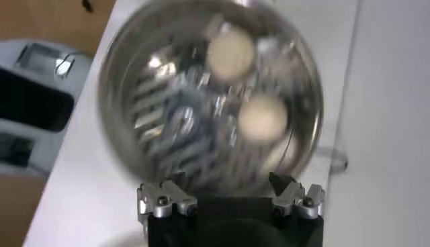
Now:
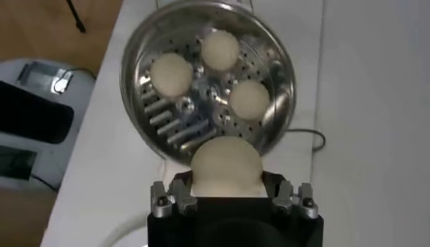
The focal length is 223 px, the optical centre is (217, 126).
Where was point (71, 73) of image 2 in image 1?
[73, 57]
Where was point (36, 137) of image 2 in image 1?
[34, 124]
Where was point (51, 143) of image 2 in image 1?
[50, 132]
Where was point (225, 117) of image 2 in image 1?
[231, 139]
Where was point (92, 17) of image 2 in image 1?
out of view
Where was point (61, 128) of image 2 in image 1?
[60, 116]
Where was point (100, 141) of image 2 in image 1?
[88, 147]
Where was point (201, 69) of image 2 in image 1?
[206, 74]
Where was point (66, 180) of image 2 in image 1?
[49, 189]
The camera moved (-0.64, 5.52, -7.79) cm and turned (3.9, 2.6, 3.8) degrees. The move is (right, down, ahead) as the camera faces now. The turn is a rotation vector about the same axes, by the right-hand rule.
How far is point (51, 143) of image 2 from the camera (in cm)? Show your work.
Match in image 1: (50, 132)
Lens distortion: small
With the camera's turn undone = (50, 132) rotated by (-3.9, -2.6, -3.8) degrees = (34, 160)
Shift in x = 34 - 51 = -17 px
Pixels from centre = 34 - 217 = -183 px
Depth = (focal length × move right - pixels from centre × move ahead) / shift = (223 × (-0.64) - (-183) × (-7.79)) / (-17) = (-142.72 - 1425.57) / (-17) = -1568.29 / (-17) = 92.3 cm
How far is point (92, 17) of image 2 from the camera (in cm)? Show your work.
Match in image 1: out of view, so can't triangulate
Estimated depth ≈ 131.4 cm
